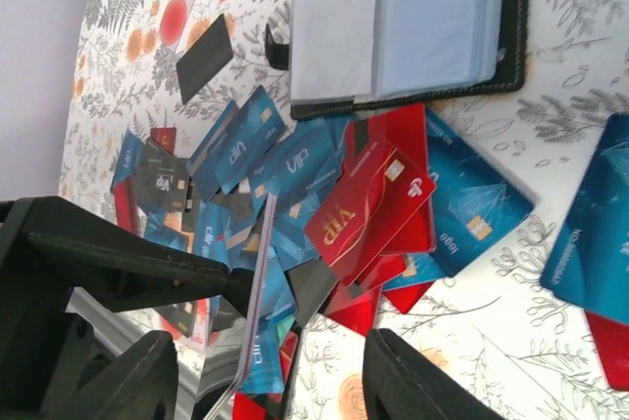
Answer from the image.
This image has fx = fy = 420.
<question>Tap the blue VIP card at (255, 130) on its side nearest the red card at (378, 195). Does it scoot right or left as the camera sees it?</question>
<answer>left</answer>
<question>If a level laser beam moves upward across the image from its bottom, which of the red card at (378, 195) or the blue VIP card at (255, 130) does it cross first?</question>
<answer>the red card</answer>
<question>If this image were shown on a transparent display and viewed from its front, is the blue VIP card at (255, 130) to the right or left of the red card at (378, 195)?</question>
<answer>left</answer>
